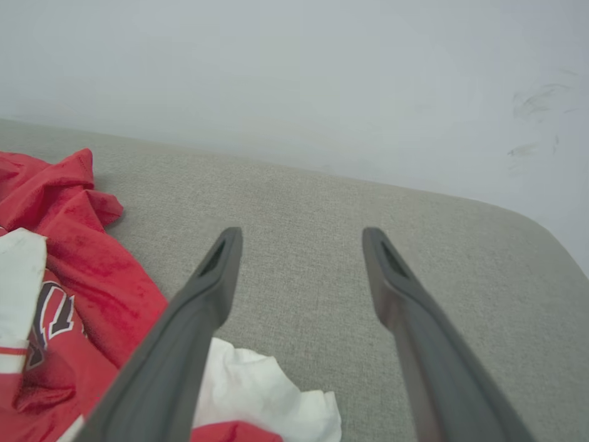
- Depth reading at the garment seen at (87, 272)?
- The camera is 23.7 centimetres from the garment seen at (87, 272).
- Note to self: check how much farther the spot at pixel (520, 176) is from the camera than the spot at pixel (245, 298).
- That's about 32.1 centimetres.
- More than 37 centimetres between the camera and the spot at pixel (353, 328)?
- nope
